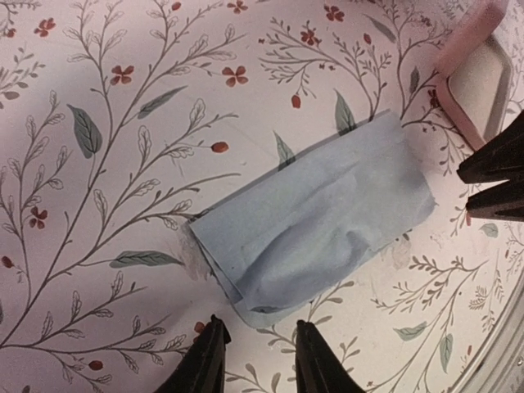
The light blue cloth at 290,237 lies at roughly 13.5 centimetres from the camera.
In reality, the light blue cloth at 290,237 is 6.5 centimetres wide.
